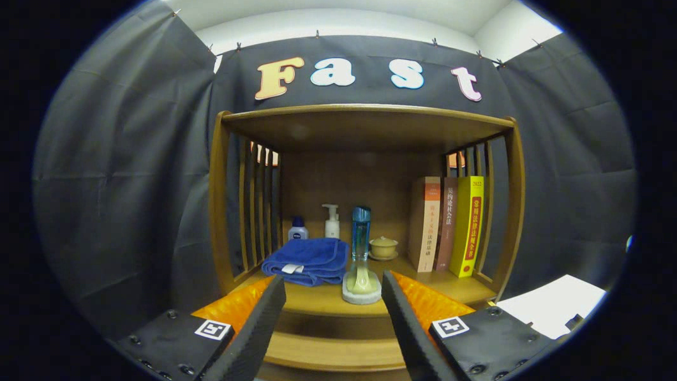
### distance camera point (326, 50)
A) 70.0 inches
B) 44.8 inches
B)

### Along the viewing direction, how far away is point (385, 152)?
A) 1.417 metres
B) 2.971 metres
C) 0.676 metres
C)

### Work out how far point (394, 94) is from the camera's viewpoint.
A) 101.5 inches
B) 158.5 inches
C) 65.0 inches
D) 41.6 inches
D)

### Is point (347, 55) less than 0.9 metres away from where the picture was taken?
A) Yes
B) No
B)

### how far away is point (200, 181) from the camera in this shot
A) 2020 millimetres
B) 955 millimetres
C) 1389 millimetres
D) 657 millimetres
B)

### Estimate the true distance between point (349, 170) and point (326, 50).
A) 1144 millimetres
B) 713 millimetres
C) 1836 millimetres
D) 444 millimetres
A)

